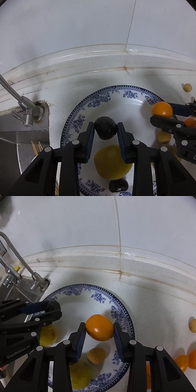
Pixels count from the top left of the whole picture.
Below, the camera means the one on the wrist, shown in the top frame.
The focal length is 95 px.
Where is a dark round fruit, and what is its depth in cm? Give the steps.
Pixel: (105, 130)
Endpoints: (100, 116), (111, 138)
Size in pixels = √((111 - 100)² + (138 - 116)²) = 25 px
True size ≈ 3.0 cm
Depth = focal length · true size / size in pixels = 95 · 3.0 / 25 = 11.4 cm
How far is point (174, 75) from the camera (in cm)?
24.1
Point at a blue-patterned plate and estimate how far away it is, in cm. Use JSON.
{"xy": [91, 104], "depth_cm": 15.7}
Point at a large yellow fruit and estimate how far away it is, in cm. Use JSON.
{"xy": [112, 162], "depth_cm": 8.5}
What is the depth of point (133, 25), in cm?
13.7
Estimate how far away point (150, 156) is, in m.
0.062
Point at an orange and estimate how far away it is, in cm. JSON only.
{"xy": [162, 110], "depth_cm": 11.7}
